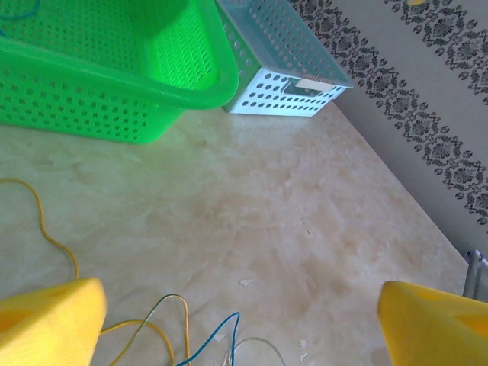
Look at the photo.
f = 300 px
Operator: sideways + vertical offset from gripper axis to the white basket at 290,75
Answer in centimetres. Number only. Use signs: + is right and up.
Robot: [5.6, 3.4]
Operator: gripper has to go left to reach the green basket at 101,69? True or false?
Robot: True.
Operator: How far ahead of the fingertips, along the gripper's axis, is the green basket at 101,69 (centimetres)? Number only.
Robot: 11.1
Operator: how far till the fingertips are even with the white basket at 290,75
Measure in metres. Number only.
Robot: 0.294
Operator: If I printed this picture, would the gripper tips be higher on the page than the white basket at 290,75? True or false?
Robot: False.
